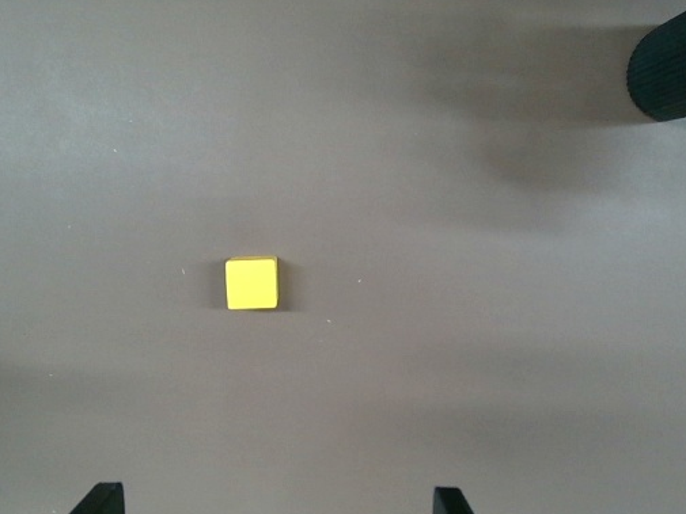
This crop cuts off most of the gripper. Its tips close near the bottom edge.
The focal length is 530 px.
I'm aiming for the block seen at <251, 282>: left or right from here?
left
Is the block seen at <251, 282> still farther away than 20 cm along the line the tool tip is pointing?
yes
